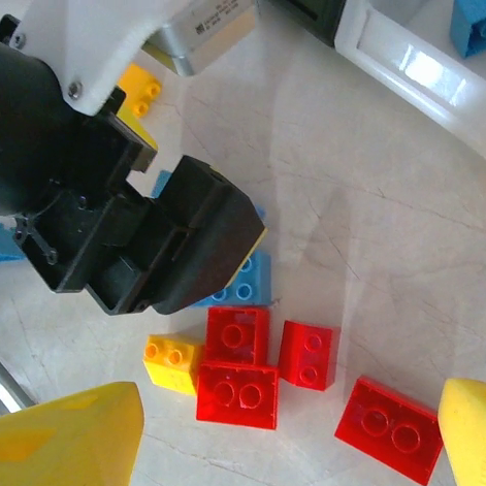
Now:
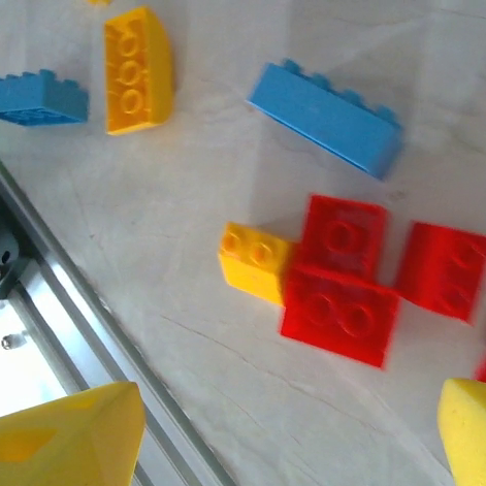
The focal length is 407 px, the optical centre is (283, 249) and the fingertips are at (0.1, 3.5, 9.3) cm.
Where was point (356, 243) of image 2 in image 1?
[245, 338]
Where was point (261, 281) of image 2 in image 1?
[178, 378]
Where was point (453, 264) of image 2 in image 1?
[306, 350]
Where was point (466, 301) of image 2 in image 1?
[317, 375]
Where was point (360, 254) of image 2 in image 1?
[249, 346]
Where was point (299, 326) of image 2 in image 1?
[210, 409]
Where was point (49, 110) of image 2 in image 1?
out of view
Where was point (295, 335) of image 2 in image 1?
[208, 418]
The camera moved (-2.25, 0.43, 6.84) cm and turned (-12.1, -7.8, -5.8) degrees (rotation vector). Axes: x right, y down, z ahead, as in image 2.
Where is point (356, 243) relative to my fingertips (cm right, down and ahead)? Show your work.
Same point in image 1: (245, 338)
Lens distortion: small
Without the rotation = (245, 338) rotated by (12.1, 7.8, 5.8) degrees = (297, 249)
Parallax in x = 297 - 356 = -59 px
Pixels from centre = 297 - 283 = 14 px
Depth = (focal length · move right - pixels from centre · move ahead) / parallax = (407 · (-2.25) - 14 · 6.84) / (-59) = (-915.75 - 95.76) / (-59) = -1011.51 / (-59) = 17.1 cm
Right of the camera = (x - centre x) · depth / focal length = (356 - 283) · 17.1 / 407 = 3.1 cm
Down from the camera = (y - centre y) · depth / focal length = (243 - 249) · 17.1 / 407 = -0.3 cm
From the fingertips = (right, down, depth) - fingertips = (3.1, -0.3, 17.1) - (0.1, 3.5, 9.3) = (3.0, -3.8, 7.8) cm
Between the fingers? no
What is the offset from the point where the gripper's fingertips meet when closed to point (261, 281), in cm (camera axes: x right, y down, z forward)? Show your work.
Same point in image 1: (178, 378)
Lens distortion: small
Without the rotation = (178, 378) rotated by (12.1, 7.8, 5.8) degrees = (231, 278)
Parallax in x = 231 - 261 = -30 px
Pixels from centre = 231 - 283 = -52 px
Depth = (focal length · move right - pixels from centre · move ahead) / parallax = (407 · (-2.25) - (-52) · 6.84) / (-30) = (-915.75 - (-355.68)) / (-30) = -560.07 / (-30) = 18.7 cm
Right of the camera = (x - centre x) · depth / focal length = (261 - 283) · 18.7 / 407 = -1.0 cm
Down from the camera = (y - centre y) · depth / focal length = (281 - 249) · 18.7 / 407 = 1.5 cm
From the fingertips = (right, down, depth) - fingertips = (-1.0, 1.5, 18.7) - (0.1, 3.5, 9.3) = (-1.1, -2.0, 9.4) cm
Between the fingers? no
